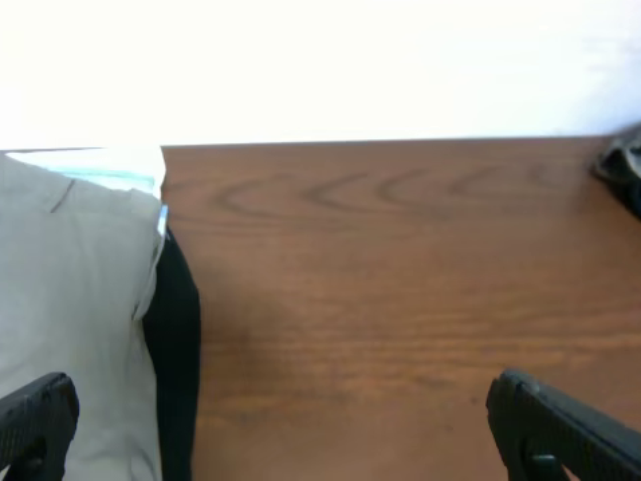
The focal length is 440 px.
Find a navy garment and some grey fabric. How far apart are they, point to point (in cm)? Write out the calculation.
Navy garment: at (172, 318), depth: about 38.8 cm
Grey fabric: at (3, 260), depth: about 38.9 cm
Gap across the image: about 16.1 cm
Depth gap = 38.9 - 38.8 = 0.1 cm
Distance = sqrt(gap across the image^2 + depth gap^2) = sqrt(16.1^2 + 0.1^2) = 16.1 cm
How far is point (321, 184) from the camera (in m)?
0.549
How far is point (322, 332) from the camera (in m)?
0.412
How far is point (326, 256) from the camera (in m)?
0.473
